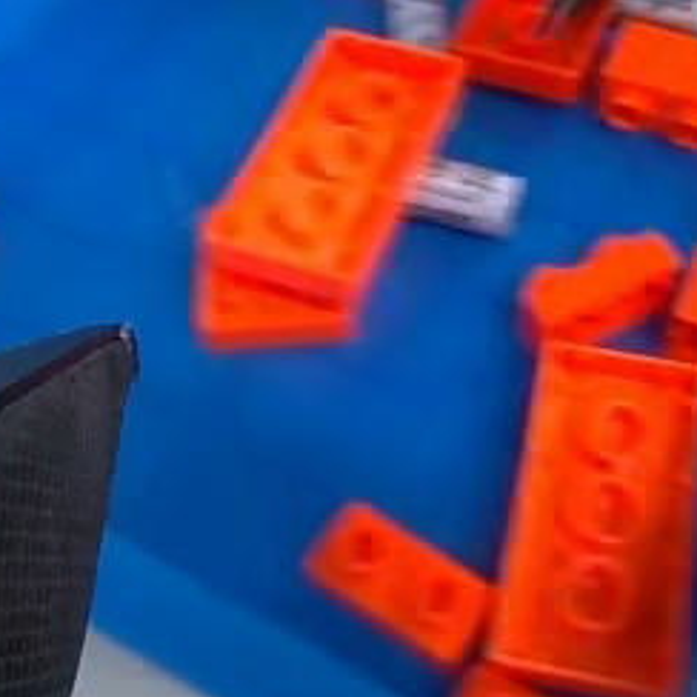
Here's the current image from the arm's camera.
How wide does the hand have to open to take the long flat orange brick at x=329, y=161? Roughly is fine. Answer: The long flat orange brick at x=329, y=161: about 31 mm.
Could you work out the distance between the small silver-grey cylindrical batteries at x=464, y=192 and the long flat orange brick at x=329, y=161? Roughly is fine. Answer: approx 29 mm
